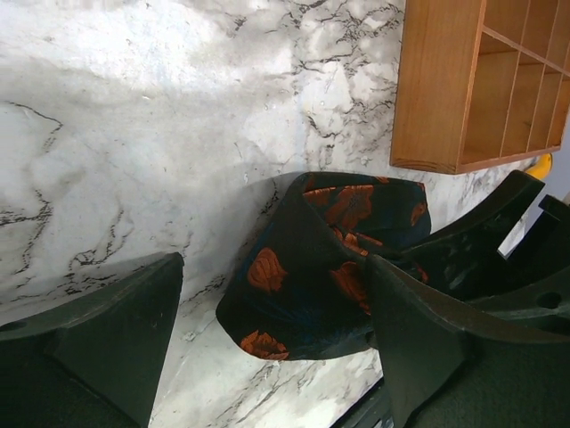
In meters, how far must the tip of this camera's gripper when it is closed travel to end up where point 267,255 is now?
0.020

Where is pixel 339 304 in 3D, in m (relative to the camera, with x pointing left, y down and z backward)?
(-0.024, 0.040, -0.161)

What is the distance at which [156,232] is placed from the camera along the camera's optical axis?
143 mm

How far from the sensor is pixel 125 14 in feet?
0.386

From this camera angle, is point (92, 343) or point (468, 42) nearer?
point (92, 343)

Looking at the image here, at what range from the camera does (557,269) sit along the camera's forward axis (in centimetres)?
17.9

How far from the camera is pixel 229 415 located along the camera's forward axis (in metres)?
0.197

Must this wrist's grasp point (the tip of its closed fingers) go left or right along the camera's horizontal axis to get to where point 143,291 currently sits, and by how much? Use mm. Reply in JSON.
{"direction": "left", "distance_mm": 39}

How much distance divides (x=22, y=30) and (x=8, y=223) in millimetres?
57

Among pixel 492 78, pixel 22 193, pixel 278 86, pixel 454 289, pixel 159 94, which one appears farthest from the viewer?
pixel 492 78

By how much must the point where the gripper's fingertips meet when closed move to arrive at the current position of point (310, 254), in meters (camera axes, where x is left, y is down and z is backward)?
(-0.017, -0.002, -0.015)

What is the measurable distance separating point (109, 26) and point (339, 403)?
0.295 meters

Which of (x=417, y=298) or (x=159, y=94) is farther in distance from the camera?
(x=159, y=94)

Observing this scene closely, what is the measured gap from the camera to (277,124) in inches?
6.88

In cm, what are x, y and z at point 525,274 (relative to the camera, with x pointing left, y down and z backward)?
(-13.5, 3.2, -19.7)

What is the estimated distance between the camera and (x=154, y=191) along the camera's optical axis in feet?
0.454

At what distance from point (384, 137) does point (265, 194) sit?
0.111 metres

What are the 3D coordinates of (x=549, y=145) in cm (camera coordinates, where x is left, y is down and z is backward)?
(-31.6, -8.8, -41.8)

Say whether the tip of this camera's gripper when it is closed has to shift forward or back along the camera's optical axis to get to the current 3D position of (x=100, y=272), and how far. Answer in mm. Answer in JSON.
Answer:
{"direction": "back", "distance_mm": 18}

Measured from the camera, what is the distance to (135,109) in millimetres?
127

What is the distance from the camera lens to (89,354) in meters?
0.081

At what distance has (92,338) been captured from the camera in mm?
81

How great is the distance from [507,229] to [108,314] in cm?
22.1

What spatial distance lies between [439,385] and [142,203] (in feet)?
0.382

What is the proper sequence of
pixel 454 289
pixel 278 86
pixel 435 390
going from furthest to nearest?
1. pixel 454 289
2. pixel 278 86
3. pixel 435 390

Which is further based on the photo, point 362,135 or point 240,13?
point 362,135

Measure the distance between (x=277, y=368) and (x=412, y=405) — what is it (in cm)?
13.9
